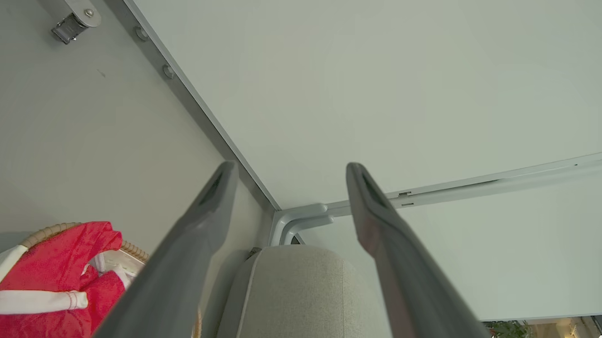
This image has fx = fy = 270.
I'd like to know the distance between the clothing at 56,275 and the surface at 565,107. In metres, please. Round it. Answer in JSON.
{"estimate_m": 0.90}
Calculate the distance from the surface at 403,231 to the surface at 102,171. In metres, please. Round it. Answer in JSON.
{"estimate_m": 0.56}
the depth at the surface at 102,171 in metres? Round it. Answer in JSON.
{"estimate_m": 0.48}
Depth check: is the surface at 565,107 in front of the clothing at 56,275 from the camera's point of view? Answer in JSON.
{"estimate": false}
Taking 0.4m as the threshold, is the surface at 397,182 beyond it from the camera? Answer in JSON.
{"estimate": true}
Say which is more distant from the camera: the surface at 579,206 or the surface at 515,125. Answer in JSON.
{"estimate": "surface at 579,206"}
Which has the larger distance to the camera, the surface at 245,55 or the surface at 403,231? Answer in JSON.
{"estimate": "surface at 245,55"}
